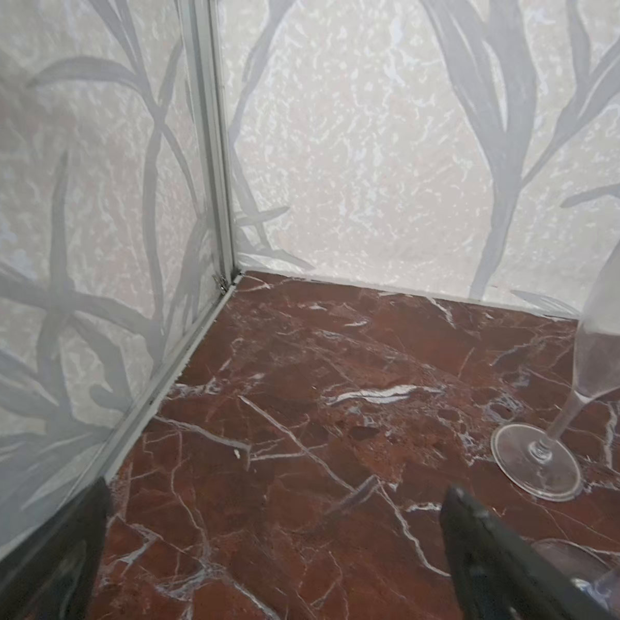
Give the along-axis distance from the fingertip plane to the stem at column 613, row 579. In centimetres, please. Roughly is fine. 7
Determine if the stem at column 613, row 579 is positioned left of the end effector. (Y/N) N
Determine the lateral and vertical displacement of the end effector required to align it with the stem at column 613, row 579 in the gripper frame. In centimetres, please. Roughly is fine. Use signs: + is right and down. (23, 17)
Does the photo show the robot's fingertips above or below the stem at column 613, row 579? above
